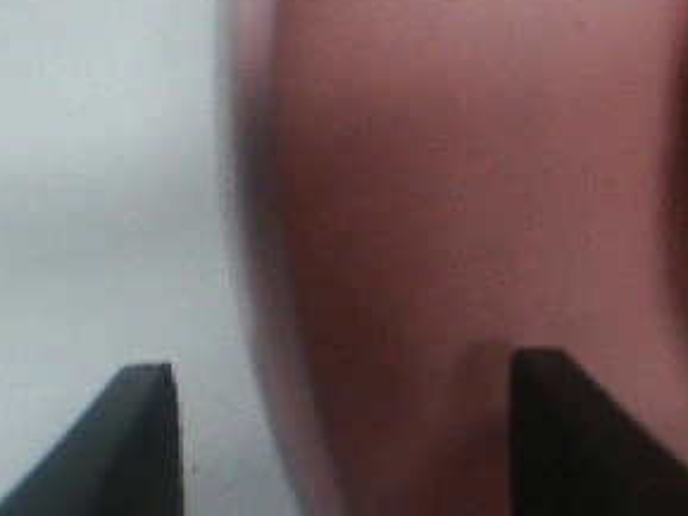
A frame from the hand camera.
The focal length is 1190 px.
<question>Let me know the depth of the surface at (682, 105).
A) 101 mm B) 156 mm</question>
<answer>B) 156 mm</answer>
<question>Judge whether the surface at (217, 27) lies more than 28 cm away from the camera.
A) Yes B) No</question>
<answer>B) No</answer>
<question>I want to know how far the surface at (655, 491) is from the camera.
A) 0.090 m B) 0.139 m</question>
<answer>A) 0.090 m</answer>
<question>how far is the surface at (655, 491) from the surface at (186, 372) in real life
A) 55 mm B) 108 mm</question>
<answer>B) 108 mm</answer>
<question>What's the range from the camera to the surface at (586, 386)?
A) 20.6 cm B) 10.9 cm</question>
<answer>B) 10.9 cm</answer>
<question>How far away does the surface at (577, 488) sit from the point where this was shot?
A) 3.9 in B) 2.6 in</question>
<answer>A) 3.9 in</answer>
